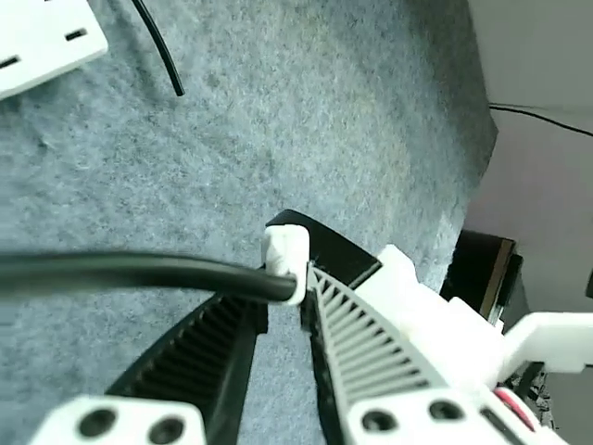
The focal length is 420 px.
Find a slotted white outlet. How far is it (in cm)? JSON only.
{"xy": [37, 41], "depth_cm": 12.5}
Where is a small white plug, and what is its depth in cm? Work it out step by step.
Position in the image: (285, 248)
Opposite edges: (265, 265), (306, 265)
Apparent size = 306 - 265 = 41 px
Actual size ~ 1.1 cm
Distance from the camera = focal length * actual size / apparent size = 420 * 1.1 / 41 = 11.3 cm
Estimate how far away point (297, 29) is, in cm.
26.1
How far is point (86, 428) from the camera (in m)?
0.071
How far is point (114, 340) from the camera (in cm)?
19.7
